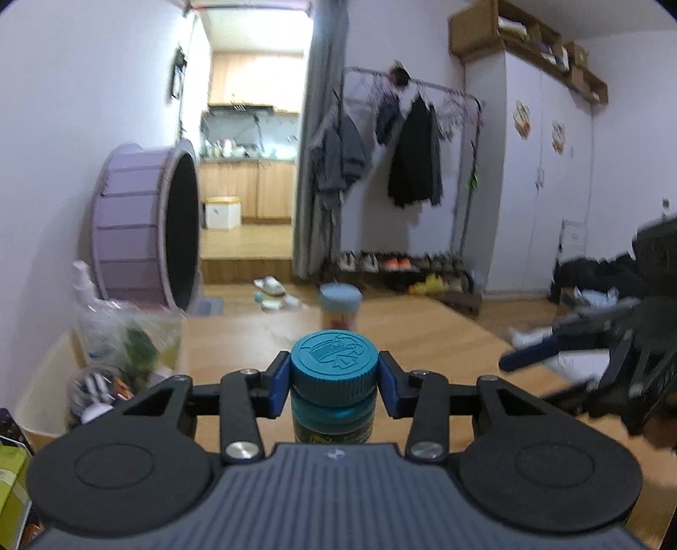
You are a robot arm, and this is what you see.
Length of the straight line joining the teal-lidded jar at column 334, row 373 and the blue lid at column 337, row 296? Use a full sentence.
Between the teal-lidded jar at column 334, row 373 and the blue lid at column 337, row 296, the distance is 242 millimetres.
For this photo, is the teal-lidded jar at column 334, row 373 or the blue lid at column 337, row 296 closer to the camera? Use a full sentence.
Between the teal-lidded jar at column 334, row 373 and the blue lid at column 337, row 296, the lens is nearest to the teal-lidded jar.
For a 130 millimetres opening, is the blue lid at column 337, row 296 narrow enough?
yes
